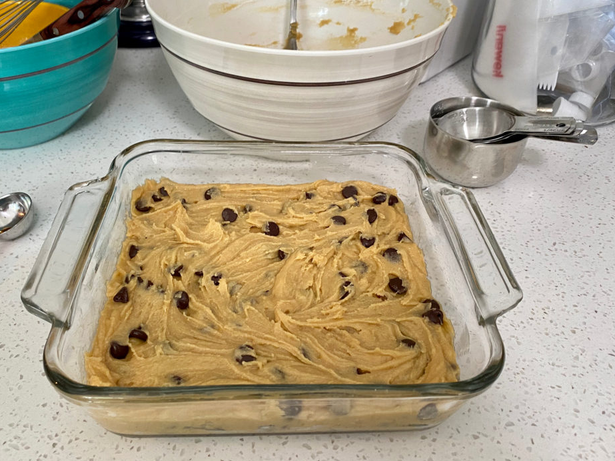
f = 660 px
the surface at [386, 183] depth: 44.7 cm
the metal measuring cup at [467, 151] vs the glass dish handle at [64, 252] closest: the glass dish handle
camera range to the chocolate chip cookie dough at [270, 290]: 38.1 cm
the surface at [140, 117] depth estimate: 55.0 cm
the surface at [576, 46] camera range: 49.4 cm
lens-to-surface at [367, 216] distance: 41.9 cm
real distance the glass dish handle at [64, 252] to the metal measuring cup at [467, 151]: 27.1 cm
